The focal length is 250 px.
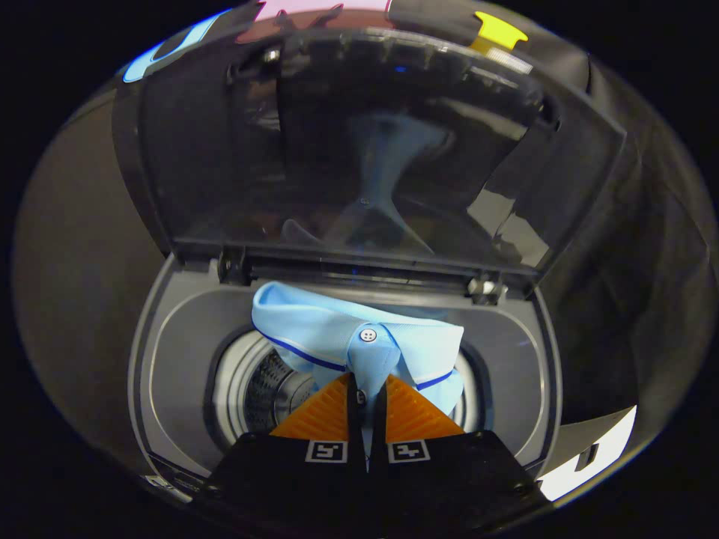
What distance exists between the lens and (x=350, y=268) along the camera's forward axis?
0.721 ft

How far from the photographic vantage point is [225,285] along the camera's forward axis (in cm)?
19.5

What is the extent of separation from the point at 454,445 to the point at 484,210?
193mm

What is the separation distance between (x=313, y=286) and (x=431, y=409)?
14.8 centimetres

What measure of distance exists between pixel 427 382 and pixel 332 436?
8.2 centimetres

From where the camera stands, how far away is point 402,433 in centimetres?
7.5

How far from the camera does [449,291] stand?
0.222 meters

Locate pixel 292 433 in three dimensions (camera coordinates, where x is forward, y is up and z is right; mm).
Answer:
(74, -74, -28)

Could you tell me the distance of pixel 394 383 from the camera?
0.406 ft

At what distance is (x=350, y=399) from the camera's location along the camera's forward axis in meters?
0.107

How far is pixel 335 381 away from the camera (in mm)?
127

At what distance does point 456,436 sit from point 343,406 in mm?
56

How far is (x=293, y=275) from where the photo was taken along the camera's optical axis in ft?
0.705

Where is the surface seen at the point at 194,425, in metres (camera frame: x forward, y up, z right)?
(0.142, -0.164, -0.159)

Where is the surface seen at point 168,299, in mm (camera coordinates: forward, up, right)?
(176, -30, -179)

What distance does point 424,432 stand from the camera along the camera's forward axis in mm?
74
